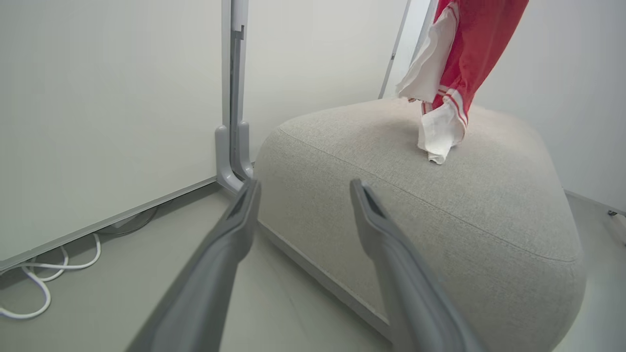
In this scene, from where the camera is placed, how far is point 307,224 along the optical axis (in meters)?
0.444

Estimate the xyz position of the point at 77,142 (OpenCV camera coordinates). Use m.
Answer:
(-0.447, -0.050, 0.429)

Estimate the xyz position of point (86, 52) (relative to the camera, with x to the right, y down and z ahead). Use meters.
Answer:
(-0.392, -0.201, 0.388)

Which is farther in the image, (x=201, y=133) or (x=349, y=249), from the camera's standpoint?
(x=201, y=133)

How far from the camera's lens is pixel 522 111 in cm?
110.7

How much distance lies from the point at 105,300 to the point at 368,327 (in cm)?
53.5

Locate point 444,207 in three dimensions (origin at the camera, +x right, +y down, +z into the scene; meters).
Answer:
(0.174, 0.051, 0.316)

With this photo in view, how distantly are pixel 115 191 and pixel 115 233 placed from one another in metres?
0.138

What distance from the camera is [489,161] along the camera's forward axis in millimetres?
410

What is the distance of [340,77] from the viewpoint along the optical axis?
3.516ft

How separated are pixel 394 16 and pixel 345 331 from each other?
4.552 ft

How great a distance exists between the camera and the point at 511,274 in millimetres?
267

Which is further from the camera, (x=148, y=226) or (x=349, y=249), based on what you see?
(x=148, y=226)

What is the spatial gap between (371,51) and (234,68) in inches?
31.67

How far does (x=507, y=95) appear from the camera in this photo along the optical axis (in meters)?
1.116

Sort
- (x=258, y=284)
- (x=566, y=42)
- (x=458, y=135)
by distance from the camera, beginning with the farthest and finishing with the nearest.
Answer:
(x=566, y=42) → (x=258, y=284) → (x=458, y=135)

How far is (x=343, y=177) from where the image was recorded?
384 millimetres

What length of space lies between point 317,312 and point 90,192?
544mm

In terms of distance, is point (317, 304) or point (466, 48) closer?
point (466, 48)

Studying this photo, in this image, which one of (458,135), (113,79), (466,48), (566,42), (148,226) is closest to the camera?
(466,48)

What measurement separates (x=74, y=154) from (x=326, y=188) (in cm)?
48.2

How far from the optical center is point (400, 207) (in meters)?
0.334

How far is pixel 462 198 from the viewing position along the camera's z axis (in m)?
0.321
